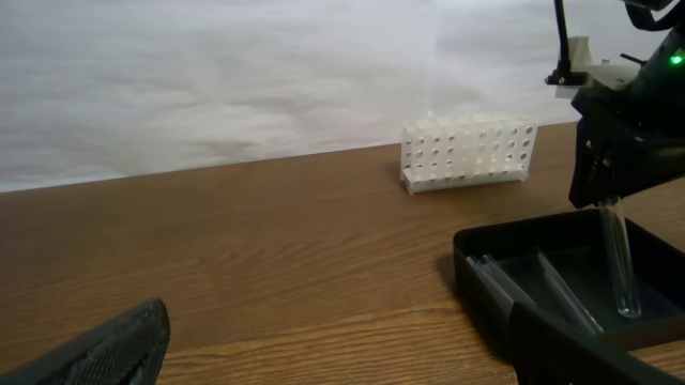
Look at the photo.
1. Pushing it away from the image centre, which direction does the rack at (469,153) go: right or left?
right
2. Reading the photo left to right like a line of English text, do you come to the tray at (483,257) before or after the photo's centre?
after
